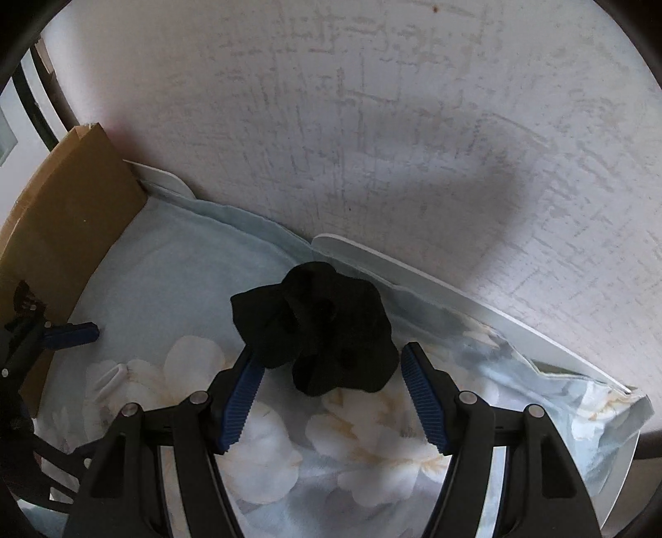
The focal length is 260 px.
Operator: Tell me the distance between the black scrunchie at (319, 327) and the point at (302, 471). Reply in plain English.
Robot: Approximately 4 inches.
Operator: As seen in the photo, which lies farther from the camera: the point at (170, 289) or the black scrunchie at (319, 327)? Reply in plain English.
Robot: The point at (170, 289) is the more distant one.
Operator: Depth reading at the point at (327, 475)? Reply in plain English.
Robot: Approximately 4 inches.
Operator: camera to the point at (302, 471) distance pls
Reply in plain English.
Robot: The point at (302, 471) sits about 4 inches away.
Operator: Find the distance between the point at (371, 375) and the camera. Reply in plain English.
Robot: Depth: 4 inches.
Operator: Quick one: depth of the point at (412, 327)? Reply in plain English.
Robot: Approximately 5 inches.
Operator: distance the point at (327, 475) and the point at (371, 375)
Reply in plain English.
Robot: Around 3 inches.
